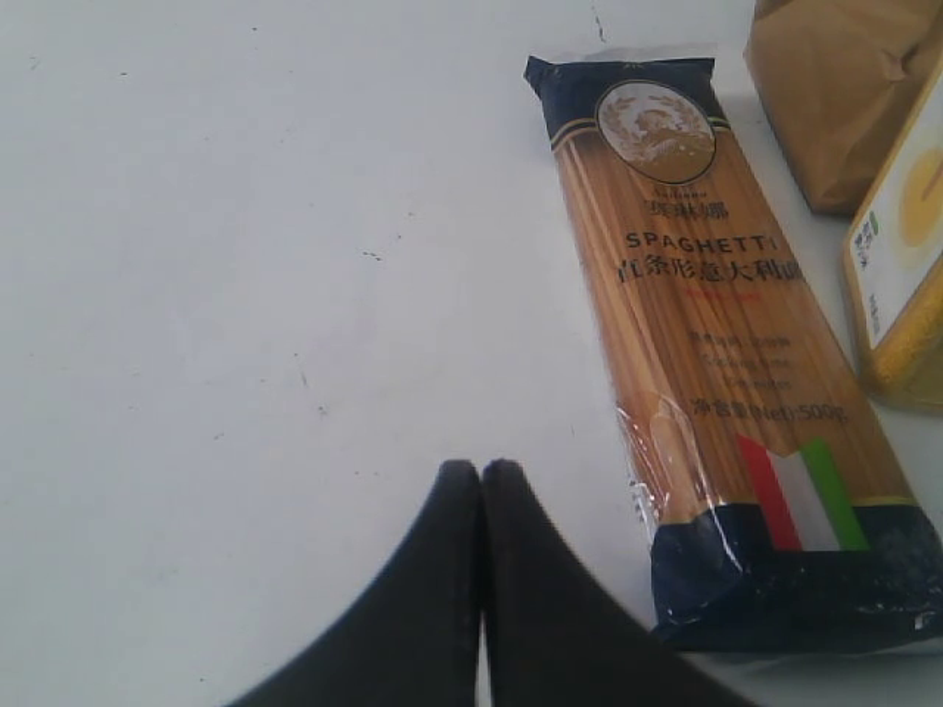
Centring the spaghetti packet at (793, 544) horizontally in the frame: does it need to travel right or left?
Left.
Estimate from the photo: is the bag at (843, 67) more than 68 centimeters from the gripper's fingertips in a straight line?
No.
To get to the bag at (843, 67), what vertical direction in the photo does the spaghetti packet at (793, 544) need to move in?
Up.
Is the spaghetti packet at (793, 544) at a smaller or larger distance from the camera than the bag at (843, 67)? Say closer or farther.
Closer.
